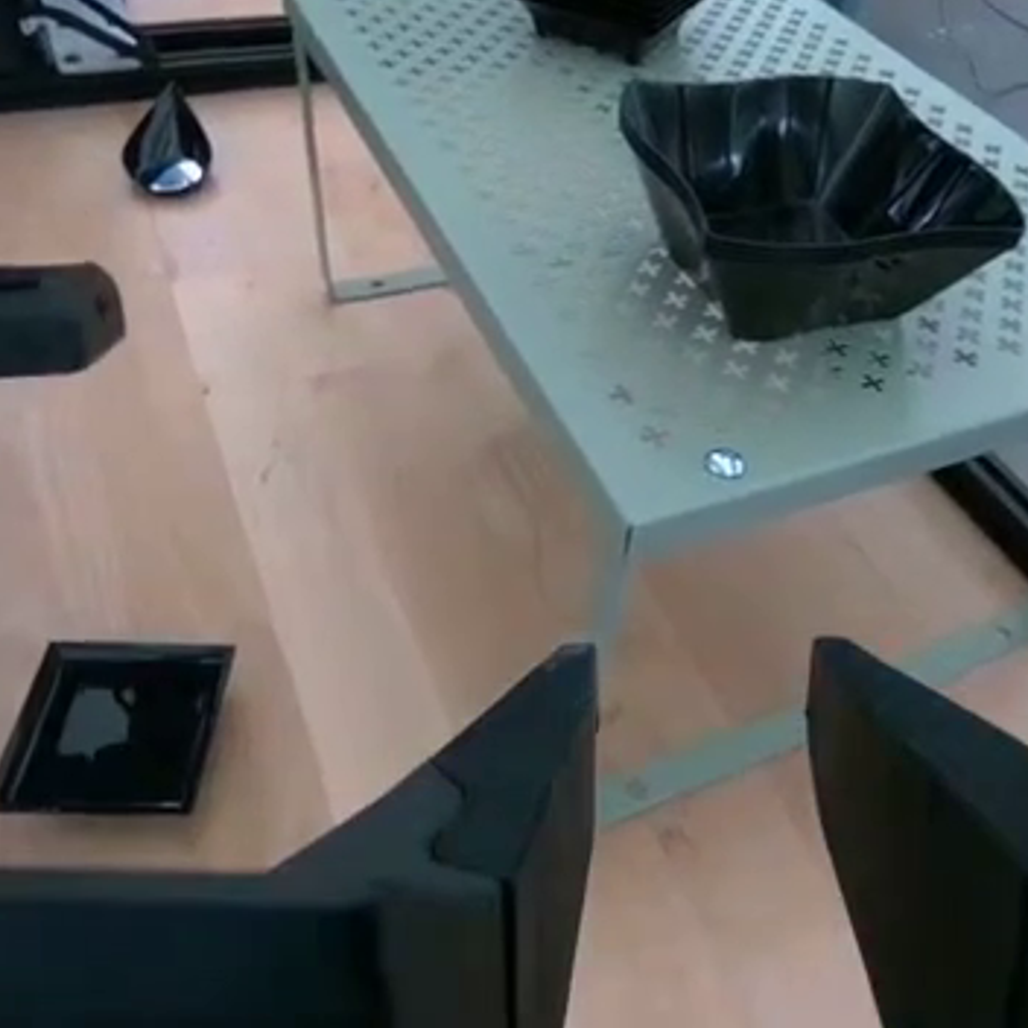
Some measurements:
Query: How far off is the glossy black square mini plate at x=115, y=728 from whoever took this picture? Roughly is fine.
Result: 32 cm
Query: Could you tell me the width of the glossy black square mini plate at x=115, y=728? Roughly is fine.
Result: 6 cm
